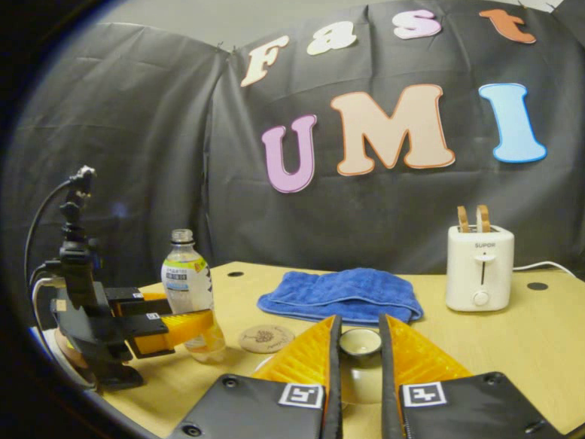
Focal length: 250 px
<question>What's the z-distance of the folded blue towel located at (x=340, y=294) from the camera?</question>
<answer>0.438 m</answer>
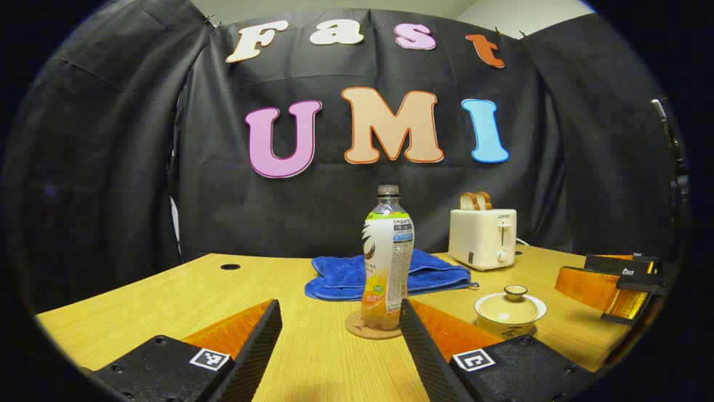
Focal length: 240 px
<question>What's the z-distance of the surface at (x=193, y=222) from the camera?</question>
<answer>0.664 m</answer>
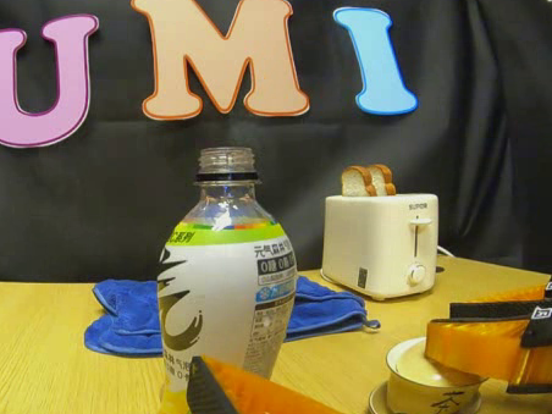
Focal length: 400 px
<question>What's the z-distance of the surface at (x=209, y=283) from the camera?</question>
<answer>0.165 m</answer>
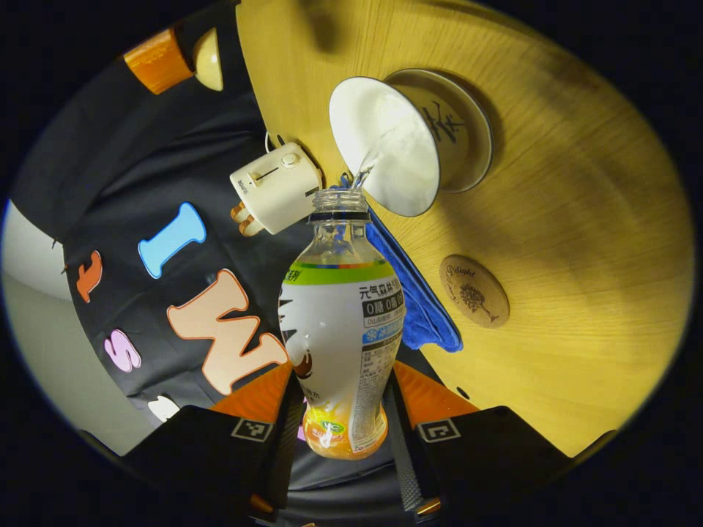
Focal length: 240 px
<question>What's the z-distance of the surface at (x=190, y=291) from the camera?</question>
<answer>0.599 m</answer>
